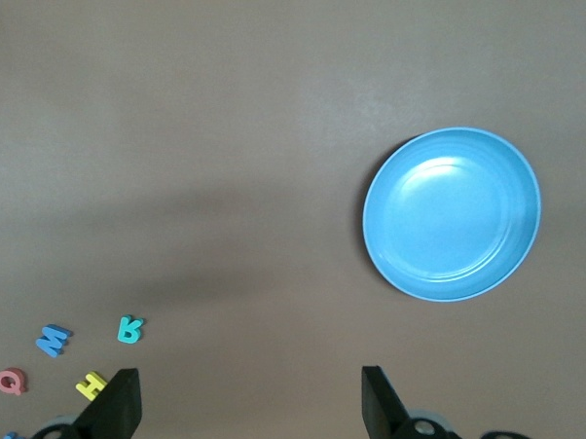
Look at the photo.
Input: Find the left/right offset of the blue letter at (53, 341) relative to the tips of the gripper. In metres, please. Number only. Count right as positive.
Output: -0.27
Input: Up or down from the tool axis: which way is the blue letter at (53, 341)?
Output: down
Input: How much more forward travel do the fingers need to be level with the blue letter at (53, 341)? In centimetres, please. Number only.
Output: 31
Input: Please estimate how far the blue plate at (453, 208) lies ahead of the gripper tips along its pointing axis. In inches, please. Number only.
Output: 11
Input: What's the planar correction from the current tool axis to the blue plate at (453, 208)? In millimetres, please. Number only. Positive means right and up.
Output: 218, 58
